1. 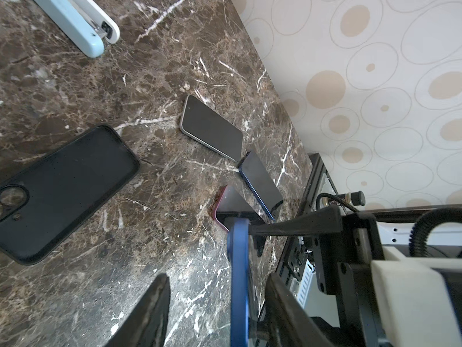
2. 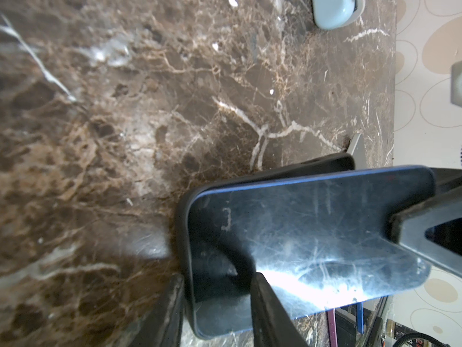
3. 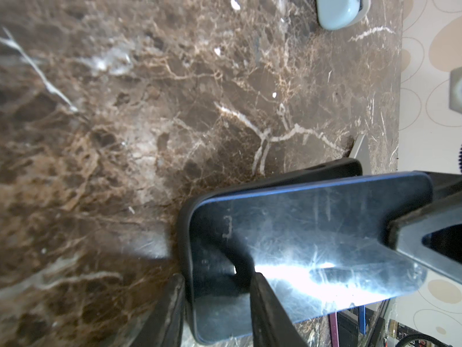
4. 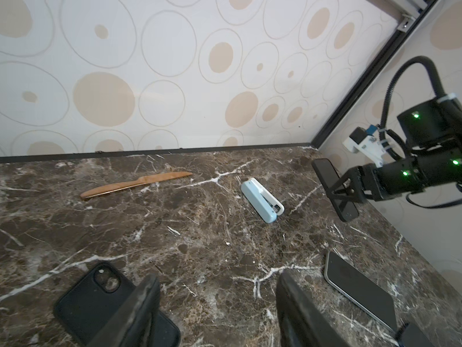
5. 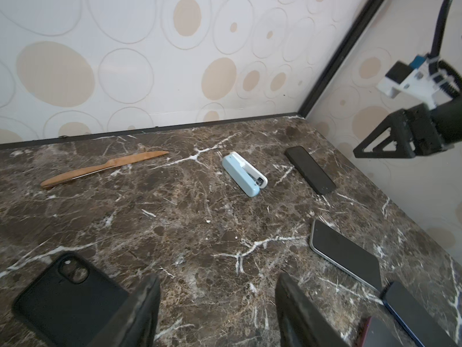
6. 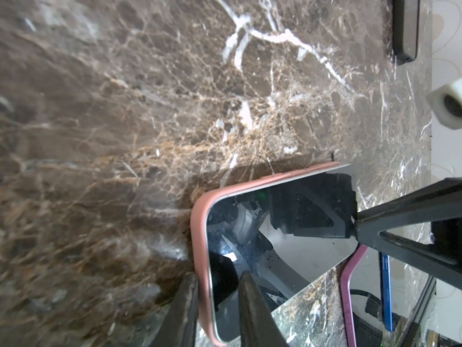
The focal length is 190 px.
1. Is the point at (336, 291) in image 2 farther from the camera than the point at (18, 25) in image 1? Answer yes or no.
no
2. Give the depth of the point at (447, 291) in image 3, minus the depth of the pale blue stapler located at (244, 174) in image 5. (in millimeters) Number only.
135
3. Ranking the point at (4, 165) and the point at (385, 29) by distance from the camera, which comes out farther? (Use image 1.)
point at (385, 29)
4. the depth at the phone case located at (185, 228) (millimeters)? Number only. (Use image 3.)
86
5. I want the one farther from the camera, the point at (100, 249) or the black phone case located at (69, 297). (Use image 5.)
point at (100, 249)
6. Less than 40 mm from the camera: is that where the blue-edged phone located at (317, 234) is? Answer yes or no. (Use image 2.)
no
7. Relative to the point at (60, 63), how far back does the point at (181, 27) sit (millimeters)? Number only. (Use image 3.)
29
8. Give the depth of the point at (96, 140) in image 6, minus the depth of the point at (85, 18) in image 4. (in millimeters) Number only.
-201
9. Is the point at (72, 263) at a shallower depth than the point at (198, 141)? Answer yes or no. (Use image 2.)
yes
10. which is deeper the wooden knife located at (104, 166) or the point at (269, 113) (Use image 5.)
point at (269, 113)
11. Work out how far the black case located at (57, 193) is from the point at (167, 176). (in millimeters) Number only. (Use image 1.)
129
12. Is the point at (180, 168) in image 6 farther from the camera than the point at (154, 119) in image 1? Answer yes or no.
no
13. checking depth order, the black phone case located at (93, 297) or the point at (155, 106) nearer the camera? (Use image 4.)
black phone case located at (93, 297)
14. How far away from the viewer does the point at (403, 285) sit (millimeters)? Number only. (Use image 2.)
125
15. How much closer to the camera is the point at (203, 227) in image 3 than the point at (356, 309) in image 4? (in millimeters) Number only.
292
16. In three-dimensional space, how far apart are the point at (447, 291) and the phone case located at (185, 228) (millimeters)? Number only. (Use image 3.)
785
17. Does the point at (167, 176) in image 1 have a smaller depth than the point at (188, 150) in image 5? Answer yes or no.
yes
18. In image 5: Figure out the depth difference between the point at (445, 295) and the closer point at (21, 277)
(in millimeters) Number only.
216
